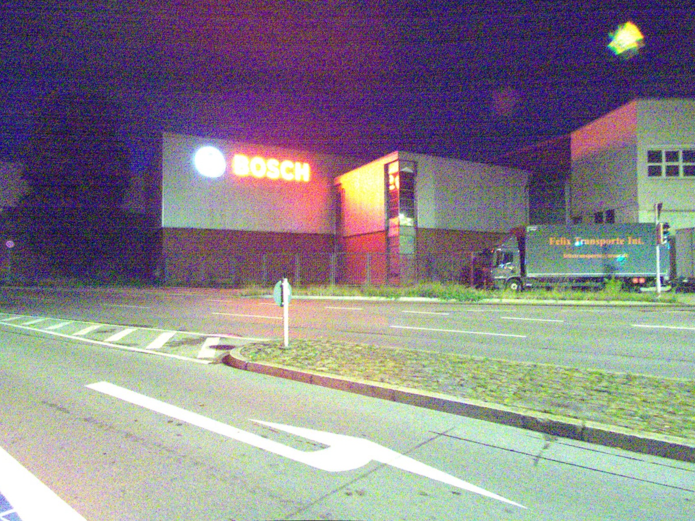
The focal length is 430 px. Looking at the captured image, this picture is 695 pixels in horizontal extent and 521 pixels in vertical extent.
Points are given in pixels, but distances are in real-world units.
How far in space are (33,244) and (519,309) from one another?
41.2 metres

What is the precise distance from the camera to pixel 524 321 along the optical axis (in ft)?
38.3

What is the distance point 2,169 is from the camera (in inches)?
1569

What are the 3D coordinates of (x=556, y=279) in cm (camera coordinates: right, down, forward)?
(973, 86, 2105)

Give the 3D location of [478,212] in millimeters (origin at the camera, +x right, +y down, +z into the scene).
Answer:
(10348, -3738, 35290)

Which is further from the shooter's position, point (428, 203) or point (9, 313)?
point (428, 203)

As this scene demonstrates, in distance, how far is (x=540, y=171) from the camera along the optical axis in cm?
3804

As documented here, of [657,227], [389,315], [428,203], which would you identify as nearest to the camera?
[389,315]

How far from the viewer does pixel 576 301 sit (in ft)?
62.4

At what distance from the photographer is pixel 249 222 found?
35933 millimetres

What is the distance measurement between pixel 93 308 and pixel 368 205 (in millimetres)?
23313

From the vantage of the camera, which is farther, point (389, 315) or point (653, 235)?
point (653, 235)

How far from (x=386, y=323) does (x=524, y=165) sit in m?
34.0

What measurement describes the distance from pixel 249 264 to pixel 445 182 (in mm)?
16983

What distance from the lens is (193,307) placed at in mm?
15249

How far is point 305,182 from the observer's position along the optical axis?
38733 millimetres

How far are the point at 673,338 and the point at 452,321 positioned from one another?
14.6 ft

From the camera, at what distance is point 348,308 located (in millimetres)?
15172

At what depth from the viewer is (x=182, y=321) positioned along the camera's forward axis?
37.3 ft

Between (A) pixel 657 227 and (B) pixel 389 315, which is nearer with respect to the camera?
(B) pixel 389 315

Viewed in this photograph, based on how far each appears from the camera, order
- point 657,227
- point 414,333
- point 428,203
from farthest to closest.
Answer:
point 428,203 > point 657,227 > point 414,333

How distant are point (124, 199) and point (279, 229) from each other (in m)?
14.7

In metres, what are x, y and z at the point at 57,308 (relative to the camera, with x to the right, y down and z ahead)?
(-10.43, 1.68, 14.84)
